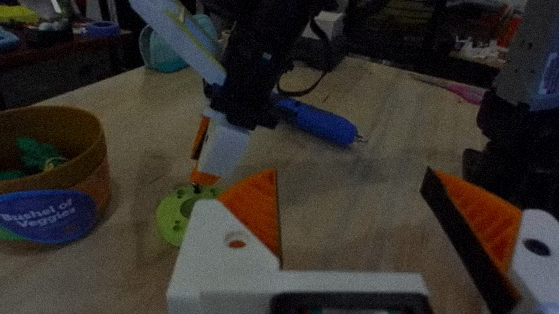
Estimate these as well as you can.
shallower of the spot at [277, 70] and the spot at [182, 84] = The spot at [277, 70].
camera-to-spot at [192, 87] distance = 67 centimeters.
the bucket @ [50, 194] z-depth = 28 centimeters.
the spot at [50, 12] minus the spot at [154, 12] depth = 113 centimeters.
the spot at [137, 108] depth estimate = 57 centimeters.
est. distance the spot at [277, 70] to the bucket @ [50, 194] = 23 centimeters.
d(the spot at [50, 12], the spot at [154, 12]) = 153 centimeters.
